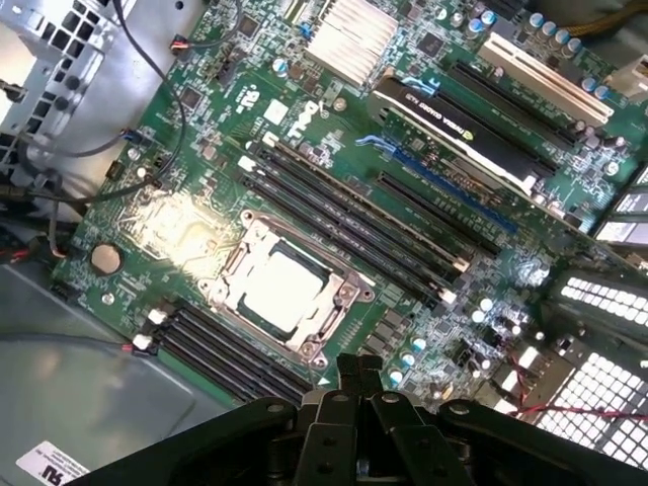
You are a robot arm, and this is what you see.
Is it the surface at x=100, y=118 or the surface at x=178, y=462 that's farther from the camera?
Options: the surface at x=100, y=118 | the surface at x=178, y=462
the surface at x=100, y=118
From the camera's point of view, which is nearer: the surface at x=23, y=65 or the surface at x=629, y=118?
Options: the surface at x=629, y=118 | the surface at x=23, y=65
the surface at x=23, y=65
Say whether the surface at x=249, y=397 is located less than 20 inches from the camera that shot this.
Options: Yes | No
Yes
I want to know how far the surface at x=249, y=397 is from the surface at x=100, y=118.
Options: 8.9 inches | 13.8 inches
8.9 inches
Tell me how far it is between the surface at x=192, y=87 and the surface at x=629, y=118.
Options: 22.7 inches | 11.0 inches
11.0 inches
